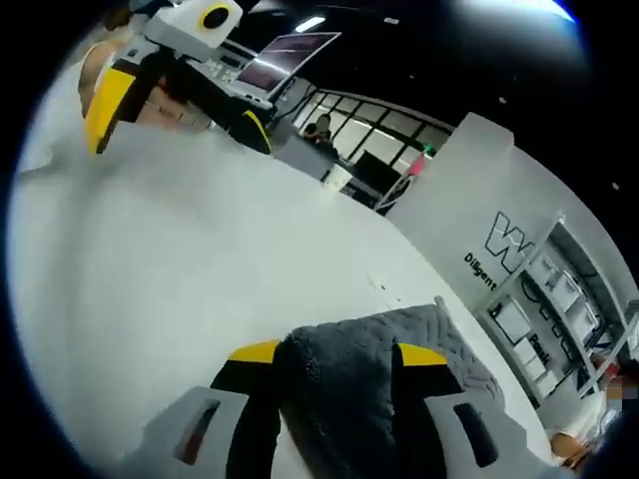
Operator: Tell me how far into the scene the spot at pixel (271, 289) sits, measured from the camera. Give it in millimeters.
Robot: I'd say 178 mm.
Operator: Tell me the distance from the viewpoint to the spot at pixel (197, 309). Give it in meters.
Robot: Close to 0.115 m.
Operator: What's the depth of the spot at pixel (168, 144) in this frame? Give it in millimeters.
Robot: It's 241 mm away.
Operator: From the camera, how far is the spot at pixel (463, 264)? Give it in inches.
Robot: 83.4 in, roughly.
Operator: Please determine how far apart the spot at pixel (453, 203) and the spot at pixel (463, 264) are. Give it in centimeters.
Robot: Approximately 75.1 cm.
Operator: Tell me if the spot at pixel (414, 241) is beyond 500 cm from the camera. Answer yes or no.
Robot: No
